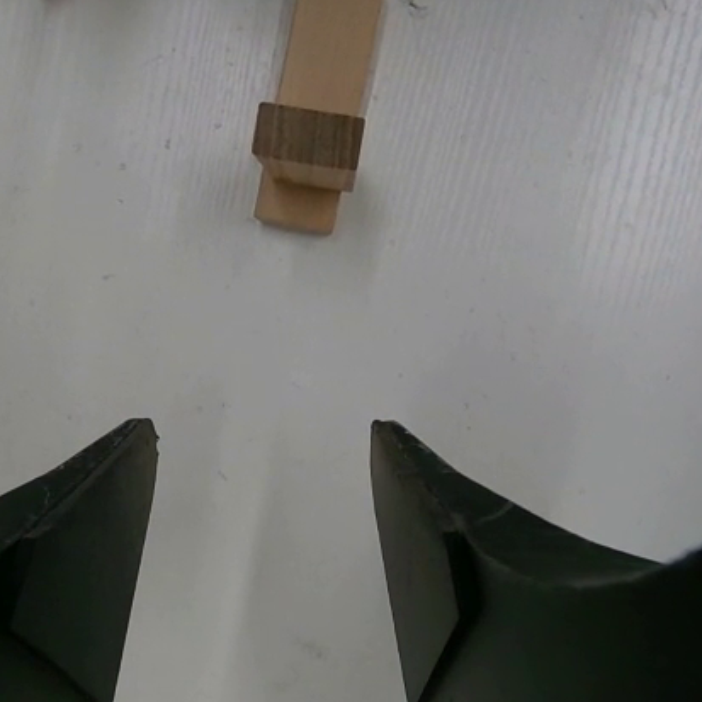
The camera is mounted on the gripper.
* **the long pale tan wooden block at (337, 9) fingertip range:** 6.4 in
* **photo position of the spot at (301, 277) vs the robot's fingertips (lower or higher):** higher
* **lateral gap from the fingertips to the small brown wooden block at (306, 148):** right by 0.5 in
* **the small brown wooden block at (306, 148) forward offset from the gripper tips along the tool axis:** 3.1 in
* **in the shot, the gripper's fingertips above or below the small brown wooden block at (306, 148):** below
